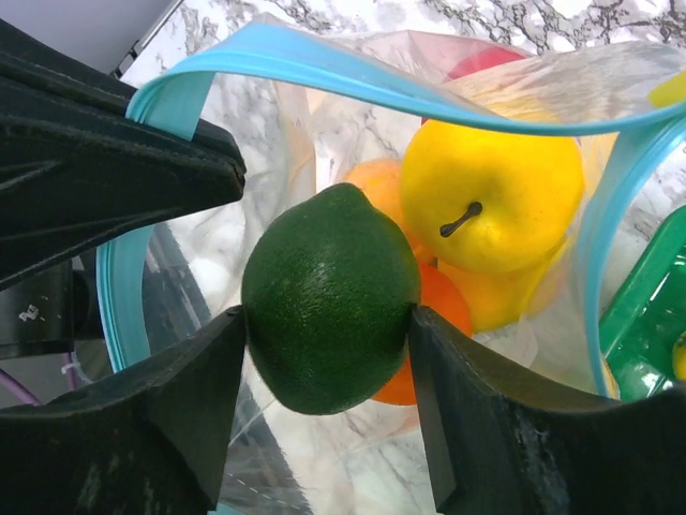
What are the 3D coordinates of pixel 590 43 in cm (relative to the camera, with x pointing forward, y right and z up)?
(26.2, 15.4, 13.7)

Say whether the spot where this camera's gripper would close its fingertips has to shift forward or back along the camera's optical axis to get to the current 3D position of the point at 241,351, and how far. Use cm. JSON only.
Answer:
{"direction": "back", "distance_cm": 1.8}

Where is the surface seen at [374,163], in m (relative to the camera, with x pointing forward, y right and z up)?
(0.252, 0.017, 0.058)

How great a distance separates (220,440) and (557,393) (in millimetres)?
82

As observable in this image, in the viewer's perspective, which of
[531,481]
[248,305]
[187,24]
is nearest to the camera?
[531,481]

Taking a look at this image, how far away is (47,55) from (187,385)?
0.070 meters

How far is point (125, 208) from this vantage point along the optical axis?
96 mm

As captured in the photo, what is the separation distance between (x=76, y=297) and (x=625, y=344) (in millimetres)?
394

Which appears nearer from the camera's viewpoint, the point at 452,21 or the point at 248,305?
the point at 248,305

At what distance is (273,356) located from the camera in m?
0.132

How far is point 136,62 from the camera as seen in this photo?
0.451m

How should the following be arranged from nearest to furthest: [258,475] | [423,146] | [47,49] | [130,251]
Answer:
[47,49] → [130,251] → [423,146] → [258,475]

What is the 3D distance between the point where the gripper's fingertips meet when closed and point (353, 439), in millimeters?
193

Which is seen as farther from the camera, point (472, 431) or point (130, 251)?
point (130, 251)

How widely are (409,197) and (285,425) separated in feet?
0.756

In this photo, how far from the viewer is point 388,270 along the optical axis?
0.431 ft

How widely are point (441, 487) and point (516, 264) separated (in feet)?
0.334

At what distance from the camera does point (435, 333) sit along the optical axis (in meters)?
0.111

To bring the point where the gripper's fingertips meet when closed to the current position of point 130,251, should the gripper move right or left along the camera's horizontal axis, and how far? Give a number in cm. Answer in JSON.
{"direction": "left", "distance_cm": 5.4}

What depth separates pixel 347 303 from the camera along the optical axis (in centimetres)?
12.5

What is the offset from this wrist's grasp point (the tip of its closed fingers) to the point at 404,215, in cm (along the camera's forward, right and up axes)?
(4.3, 3.3, 4.0)

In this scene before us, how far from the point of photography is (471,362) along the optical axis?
0.296ft

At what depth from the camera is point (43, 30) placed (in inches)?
17.12

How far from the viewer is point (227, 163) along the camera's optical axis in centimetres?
9.6

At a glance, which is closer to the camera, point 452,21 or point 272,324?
point 272,324

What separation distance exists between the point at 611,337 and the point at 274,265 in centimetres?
16.3

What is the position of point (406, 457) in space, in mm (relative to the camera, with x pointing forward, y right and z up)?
(288, 42, -136)
